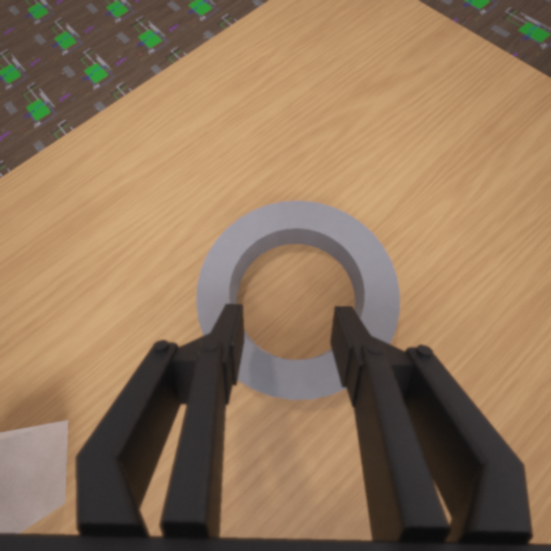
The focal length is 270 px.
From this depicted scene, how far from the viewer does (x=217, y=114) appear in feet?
0.726

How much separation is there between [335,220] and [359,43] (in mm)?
186

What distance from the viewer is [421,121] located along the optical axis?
208 mm

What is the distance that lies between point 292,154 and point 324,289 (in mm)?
107

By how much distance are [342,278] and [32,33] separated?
8.425 ft

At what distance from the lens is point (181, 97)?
0.750 ft

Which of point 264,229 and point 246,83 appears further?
point 246,83

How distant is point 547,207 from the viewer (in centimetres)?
18.3

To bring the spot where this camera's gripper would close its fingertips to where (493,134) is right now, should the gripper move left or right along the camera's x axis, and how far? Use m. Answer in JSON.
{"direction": "right", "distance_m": 0.157}

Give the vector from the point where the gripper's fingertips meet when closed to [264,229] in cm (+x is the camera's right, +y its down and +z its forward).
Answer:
(-1.2, -4.8, 4.9)

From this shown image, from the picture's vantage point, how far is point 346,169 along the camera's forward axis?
0.200 metres

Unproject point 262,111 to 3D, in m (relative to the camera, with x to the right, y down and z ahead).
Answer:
(-0.011, -0.133, 0.220)

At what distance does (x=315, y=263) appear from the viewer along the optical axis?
0.594 feet

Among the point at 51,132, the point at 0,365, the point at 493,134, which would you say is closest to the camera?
the point at 0,365

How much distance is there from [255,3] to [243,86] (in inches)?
78.85

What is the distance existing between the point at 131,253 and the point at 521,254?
261 millimetres

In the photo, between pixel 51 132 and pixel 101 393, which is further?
pixel 51 132

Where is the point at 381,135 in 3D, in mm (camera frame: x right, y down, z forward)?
(81, -107, 207)

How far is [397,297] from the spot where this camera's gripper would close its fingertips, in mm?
70

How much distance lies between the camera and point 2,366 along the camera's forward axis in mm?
174

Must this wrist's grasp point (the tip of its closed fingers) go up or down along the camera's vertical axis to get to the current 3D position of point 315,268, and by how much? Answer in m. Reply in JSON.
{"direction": "up", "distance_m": 0.025}

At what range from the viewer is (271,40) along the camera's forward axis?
0.242 meters

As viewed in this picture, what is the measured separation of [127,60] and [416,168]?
1.991 metres

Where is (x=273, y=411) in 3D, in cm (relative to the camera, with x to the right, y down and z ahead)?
(-0.1, 7.9, 15.7)

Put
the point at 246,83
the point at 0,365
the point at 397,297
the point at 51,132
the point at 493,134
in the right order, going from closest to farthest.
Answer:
the point at 397,297
the point at 0,365
the point at 493,134
the point at 246,83
the point at 51,132

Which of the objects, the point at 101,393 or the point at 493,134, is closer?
the point at 101,393

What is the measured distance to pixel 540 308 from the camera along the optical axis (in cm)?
16.5
